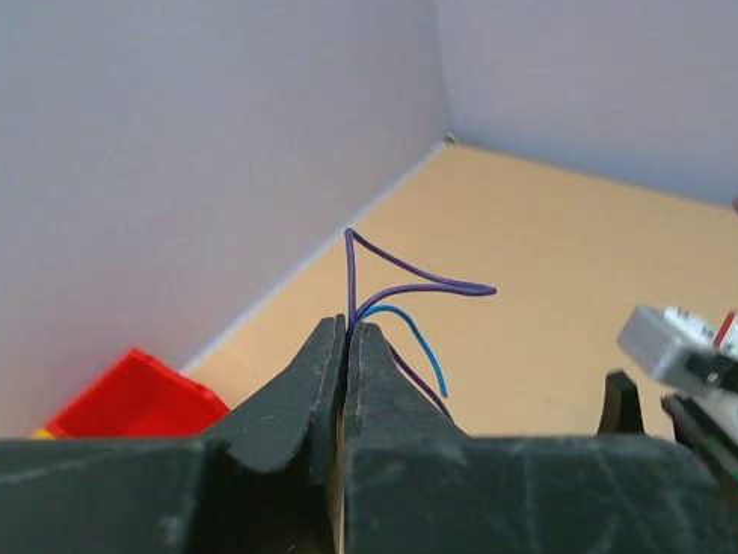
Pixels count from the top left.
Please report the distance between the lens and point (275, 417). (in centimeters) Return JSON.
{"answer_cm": 8.6}
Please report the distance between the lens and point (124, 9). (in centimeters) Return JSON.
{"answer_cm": 53.9}
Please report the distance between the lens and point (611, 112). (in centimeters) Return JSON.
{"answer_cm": 77.6}
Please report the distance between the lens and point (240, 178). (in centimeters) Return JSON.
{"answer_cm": 70.8}
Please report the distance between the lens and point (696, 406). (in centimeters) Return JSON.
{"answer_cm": 30.7}
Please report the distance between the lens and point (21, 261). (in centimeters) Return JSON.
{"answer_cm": 55.3}
